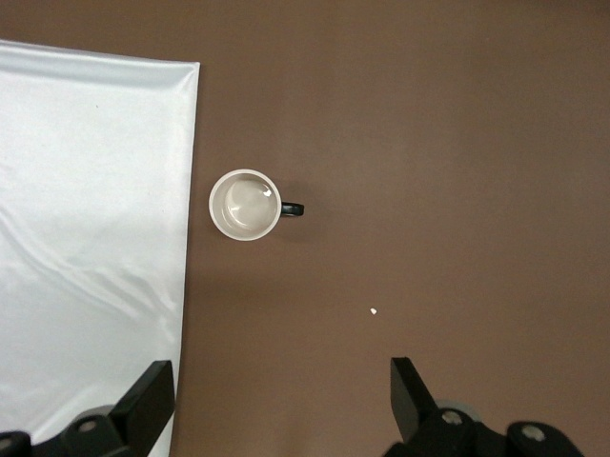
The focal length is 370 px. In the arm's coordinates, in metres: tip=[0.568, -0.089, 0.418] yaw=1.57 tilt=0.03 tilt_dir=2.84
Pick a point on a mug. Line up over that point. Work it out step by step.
Mug: pixel (246, 205)
Going straight down, the gripper lands at: (295, 245)
Offset right in the picture ≈ -0.073 m
Offset up in the picture ≈ 0.064 m
Picture right, in the arm's axes = (cos(yaw), sin(yaw)) = (cos(1.57), sin(1.57)) = (0.001, 1.000)
Picture up, in the arm's axes = (-sin(yaw), cos(yaw)) = (-1.000, 0.001)
Move = offset right × picture right + offset up × picture up = -0.073 × (0.001, 1.000) + 0.064 × (-1.000, 0.001) = (-0.064, -0.073) m
Target = tip + move = (0.568, -0.089) + (-0.064, -0.073) = (0.504, -0.162) m
Length of the move = √((-0.064)² + (-0.073)²) = 0.097 m
Lined up already (within 0.02 m)? 0.097 ≥ 0.02, so no
